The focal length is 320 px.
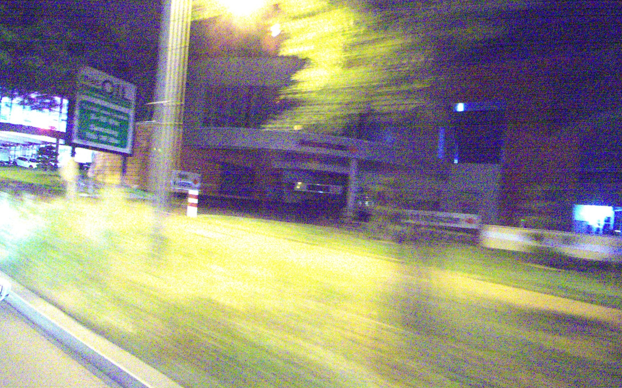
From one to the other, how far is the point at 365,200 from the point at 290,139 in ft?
61.8

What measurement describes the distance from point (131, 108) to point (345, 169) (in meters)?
22.5

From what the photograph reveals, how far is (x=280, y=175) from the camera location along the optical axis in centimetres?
3991

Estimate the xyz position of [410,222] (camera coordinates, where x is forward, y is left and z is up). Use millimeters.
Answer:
(2828, -874, -242)

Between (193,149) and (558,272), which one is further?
(193,149)

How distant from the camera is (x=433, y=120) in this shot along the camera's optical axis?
9.36 feet

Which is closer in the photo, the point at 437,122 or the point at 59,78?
the point at 437,122

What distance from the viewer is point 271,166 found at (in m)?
38.1

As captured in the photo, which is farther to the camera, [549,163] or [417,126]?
[549,163]

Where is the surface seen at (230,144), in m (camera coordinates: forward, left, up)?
(25.19, 6.31, 3.74)

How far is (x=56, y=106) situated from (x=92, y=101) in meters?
4.18

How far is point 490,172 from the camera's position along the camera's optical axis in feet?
114

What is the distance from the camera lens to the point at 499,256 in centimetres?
1009

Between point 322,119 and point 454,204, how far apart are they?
3686 cm

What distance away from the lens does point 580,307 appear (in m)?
5.56

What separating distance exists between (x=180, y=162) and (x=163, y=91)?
23376 mm

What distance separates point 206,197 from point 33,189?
1285 centimetres

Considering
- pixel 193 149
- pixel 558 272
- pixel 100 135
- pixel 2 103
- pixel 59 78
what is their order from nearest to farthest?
pixel 558 272
pixel 59 78
pixel 2 103
pixel 100 135
pixel 193 149

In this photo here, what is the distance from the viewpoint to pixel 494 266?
8238mm

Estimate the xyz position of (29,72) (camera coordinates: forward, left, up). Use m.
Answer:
(14.13, 12.23, 5.07)

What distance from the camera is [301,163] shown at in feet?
121

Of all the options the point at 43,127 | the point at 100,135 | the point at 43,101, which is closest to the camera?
the point at 43,101

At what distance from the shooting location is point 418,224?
278 centimetres
